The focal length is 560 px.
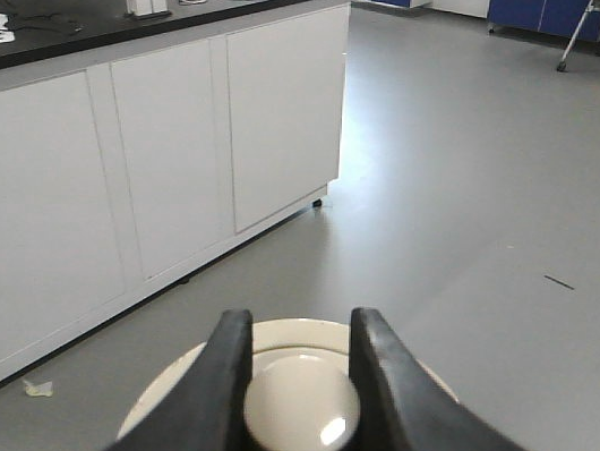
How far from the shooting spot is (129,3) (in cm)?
127.4

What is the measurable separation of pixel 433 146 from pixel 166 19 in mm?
1572

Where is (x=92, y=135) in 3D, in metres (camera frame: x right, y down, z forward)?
(-0.465, -0.202, 1.250)

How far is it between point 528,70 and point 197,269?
8.735ft

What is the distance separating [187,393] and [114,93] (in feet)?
4.171

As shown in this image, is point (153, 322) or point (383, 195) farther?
point (383, 195)

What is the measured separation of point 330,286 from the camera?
1.701m

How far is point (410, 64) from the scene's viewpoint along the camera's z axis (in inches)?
141.37

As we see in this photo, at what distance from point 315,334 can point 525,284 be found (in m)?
1.720

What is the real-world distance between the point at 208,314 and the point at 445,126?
166.9 centimetres

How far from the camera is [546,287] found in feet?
5.594

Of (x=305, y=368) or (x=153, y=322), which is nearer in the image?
(x=305, y=368)

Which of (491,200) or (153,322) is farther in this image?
(491,200)

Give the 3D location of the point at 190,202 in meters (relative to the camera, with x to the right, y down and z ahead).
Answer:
(-0.307, -0.065, 1.565)

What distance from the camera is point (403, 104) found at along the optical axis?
2.978 metres

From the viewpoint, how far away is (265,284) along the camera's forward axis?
5.590ft

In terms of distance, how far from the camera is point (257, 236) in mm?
1922

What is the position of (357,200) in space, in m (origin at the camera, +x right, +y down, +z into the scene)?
(0.218, -0.098, 2.136)

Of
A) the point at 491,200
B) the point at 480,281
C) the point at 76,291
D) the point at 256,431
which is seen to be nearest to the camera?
the point at 256,431

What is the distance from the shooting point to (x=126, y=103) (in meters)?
1.280

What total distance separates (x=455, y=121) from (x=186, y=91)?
1758 millimetres

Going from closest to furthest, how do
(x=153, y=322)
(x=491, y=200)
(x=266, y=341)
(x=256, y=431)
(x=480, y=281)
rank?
(x=256, y=431) < (x=266, y=341) < (x=153, y=322) < (x=480, y=281) < (x=491, y=200)

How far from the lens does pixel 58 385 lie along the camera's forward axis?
1370 mm
